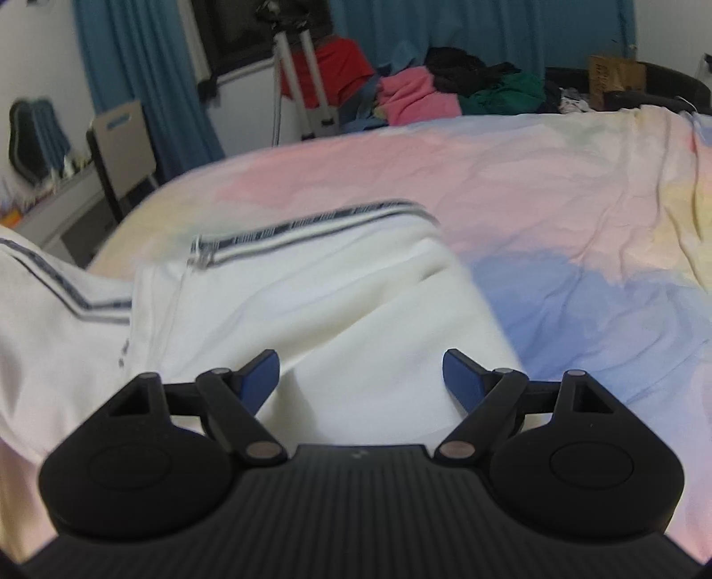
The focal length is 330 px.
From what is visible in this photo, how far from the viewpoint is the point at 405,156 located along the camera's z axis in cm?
48.4

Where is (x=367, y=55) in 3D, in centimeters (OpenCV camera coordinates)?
(2.1, -102.1, 129.1)

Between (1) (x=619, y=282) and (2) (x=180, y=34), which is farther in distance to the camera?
(2) (x=180, y=34)

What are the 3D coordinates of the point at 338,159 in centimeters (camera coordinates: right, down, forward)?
(-3.9, -19.0, 51.4)

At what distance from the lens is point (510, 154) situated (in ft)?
1.456

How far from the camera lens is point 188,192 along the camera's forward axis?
535mm

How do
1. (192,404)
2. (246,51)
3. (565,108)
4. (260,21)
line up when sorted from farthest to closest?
1. (246,51)
2. (565,108)
3. (260,21)
4. (192,404)

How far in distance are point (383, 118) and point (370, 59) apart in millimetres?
370

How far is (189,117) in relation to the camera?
143.0 centimetres

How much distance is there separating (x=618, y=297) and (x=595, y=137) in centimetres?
40.5

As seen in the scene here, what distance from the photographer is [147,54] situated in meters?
1.184

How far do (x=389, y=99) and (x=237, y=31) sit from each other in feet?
3.270

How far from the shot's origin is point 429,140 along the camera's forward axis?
1.670 feet

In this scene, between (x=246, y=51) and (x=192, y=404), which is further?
(x=246, y=51)

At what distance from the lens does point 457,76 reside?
1.118 meters

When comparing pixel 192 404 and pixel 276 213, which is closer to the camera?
pixel 192 404

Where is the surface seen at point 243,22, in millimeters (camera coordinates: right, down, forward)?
(-635, -1355, 1301)

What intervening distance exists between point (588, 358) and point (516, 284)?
9.2 cm

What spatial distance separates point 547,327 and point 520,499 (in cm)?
21.5

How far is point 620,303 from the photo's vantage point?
0.220 m

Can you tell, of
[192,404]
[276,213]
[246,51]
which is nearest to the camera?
[192,404]

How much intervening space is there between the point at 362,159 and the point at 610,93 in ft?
3.249

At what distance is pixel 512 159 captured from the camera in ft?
1.418
